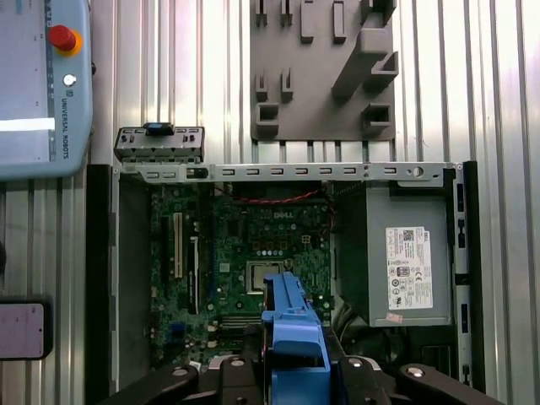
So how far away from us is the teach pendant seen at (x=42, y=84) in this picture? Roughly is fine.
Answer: About 44 cm
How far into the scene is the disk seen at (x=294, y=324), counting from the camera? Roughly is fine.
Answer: About 13 cm
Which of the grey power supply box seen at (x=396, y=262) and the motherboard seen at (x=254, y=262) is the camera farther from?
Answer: The motherboard
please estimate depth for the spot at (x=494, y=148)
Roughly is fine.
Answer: About 49 cm
